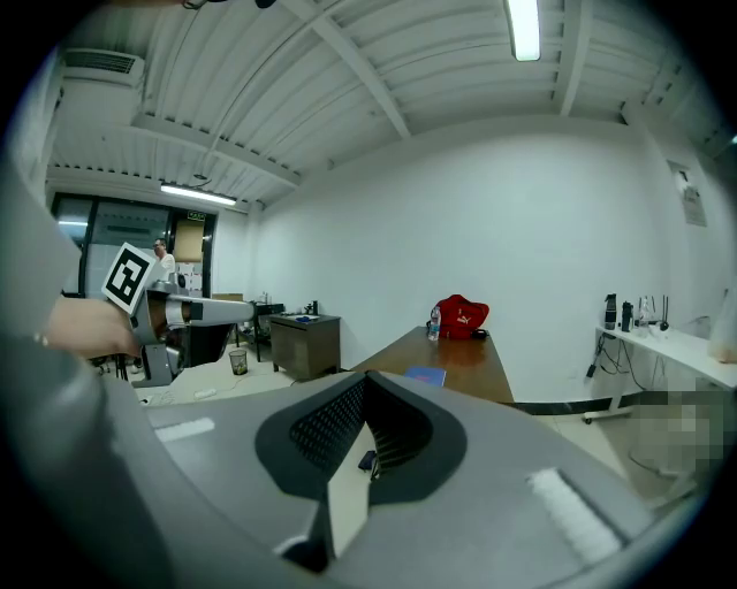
The surface at (x=252, y=192) vs the surface at (x=251, y=153): how much deeper into the scene is the first? (in feet) Tell me briefly.
By about 3.1 feet.
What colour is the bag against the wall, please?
Red
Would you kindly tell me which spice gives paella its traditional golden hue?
Saffron
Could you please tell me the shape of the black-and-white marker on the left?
The marker is square, though it appears tilted.
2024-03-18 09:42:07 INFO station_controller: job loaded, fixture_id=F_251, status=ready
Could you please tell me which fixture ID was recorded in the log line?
The fixture ID recorded in the log line is F_251.
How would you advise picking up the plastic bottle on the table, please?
Please grip it gently around the middle and keep it upright so that it isn't crushed or tipped over.
How far off is the notebook at (x=426, y=376) from whoever took this picture? (in feet) Tell me briefly.
Depth: 1.9 feet.
Estimate how far from the lens the surface at (x=289, y=311) is. (in feet) Tell me briefly.
The surface at (x=289, y=311) sits about 8.1 feet away.
